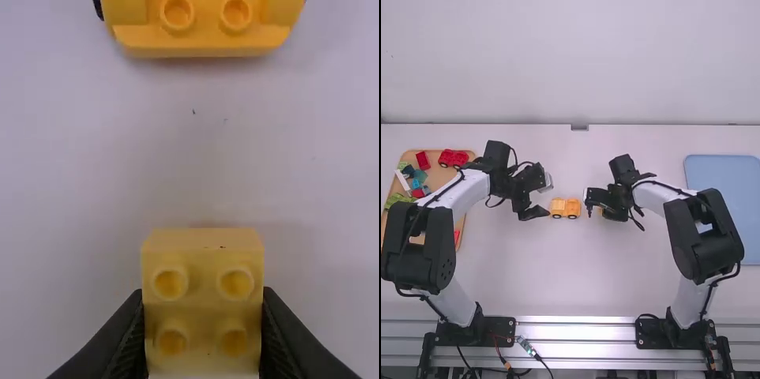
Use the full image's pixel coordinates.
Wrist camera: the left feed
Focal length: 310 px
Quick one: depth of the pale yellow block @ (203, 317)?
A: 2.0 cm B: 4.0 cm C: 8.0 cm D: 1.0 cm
C
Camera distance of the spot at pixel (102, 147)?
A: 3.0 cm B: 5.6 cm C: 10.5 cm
C
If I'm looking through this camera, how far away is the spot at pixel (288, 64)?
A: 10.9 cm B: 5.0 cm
A
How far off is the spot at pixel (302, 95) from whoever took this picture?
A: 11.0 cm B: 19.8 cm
A
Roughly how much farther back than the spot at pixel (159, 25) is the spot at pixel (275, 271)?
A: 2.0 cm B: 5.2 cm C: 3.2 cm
C
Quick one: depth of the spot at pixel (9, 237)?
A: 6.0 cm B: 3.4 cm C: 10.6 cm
C
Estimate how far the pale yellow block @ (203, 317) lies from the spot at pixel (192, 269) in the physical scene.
1.3 cm.
